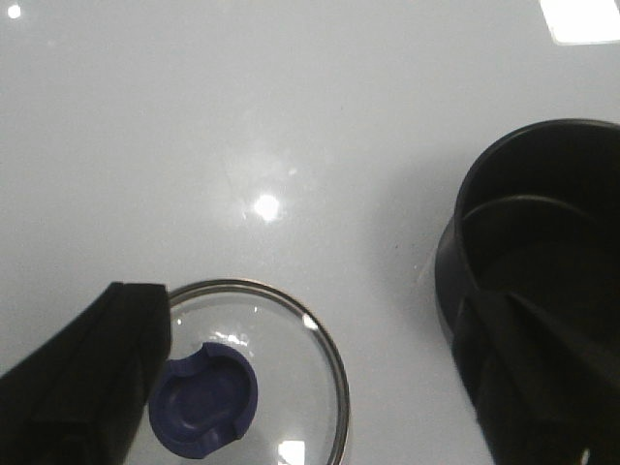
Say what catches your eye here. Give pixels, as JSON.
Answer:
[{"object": "glass lid", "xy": [262, 387]}]

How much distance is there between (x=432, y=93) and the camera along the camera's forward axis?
44.5 centimetres

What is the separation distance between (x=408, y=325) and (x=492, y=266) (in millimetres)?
80

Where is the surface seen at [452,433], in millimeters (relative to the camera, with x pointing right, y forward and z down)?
(92, 311, 144)

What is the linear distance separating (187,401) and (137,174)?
0.207 m

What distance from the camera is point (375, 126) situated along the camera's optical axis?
0.429m

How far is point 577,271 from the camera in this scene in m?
0.359

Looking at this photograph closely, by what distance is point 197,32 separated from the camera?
0.484 m

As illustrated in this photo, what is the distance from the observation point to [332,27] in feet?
1.593

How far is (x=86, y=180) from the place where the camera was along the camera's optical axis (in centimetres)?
40.4

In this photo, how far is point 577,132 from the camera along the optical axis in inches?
12.42

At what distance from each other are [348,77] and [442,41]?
0.105 m

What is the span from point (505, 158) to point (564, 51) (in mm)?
219

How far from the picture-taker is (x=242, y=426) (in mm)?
261

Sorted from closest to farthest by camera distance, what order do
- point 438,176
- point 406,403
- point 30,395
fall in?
point 30,395, point 406,403, point 438,176

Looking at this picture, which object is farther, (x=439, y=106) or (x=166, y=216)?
(x=439, y=106)

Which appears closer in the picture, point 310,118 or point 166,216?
point 166,216

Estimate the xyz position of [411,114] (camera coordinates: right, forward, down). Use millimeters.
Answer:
(91, 434, -88)
